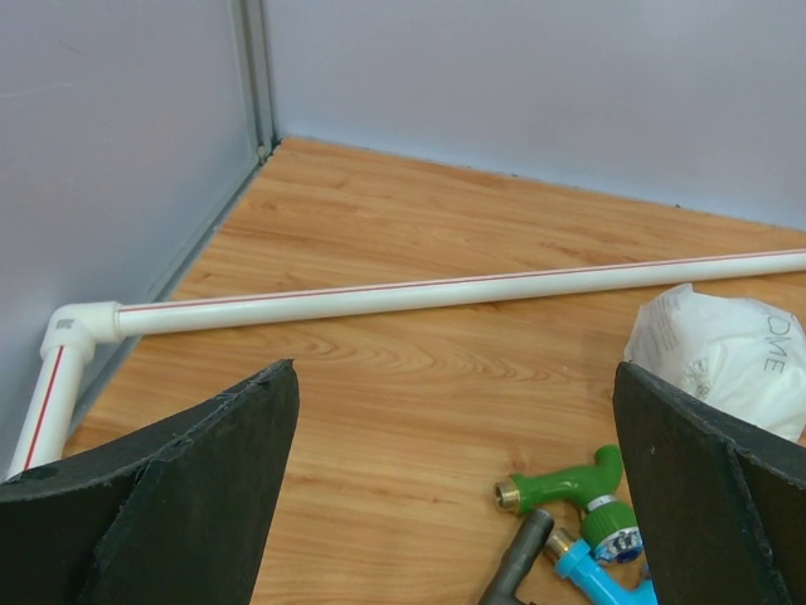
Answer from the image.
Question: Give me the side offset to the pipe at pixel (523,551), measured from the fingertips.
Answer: right 1.6 inches

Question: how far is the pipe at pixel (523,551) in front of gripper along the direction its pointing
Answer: 0.7 inches

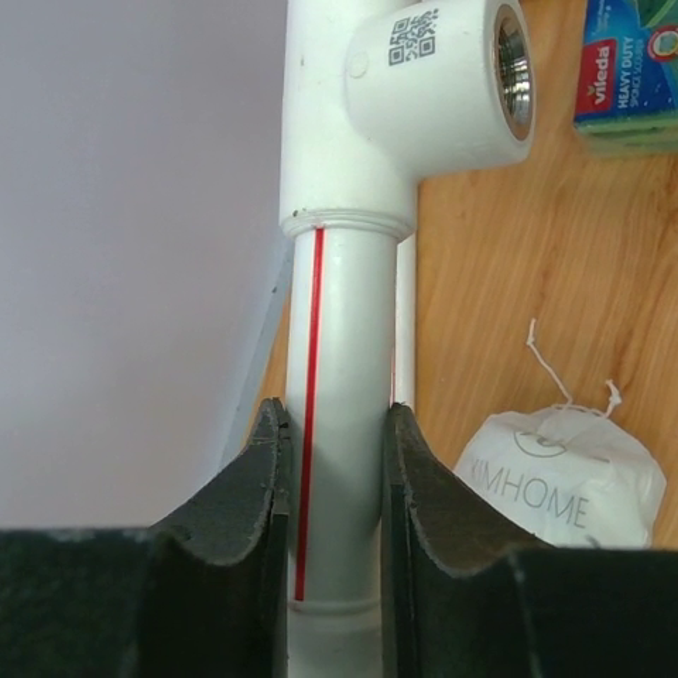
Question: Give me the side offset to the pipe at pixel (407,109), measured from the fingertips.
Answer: right 0.5 inches

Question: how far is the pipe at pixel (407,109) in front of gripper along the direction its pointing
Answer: 1.5 inches

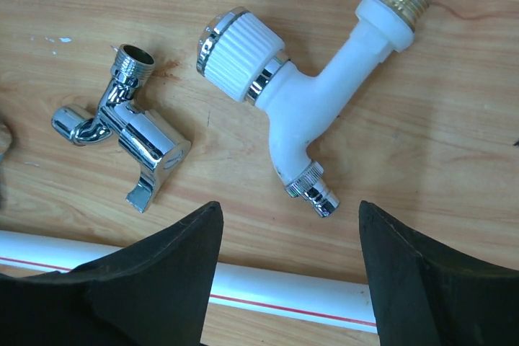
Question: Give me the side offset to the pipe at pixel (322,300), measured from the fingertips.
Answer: right 0.9 inches

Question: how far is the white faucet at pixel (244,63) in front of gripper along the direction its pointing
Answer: 1.6 inches

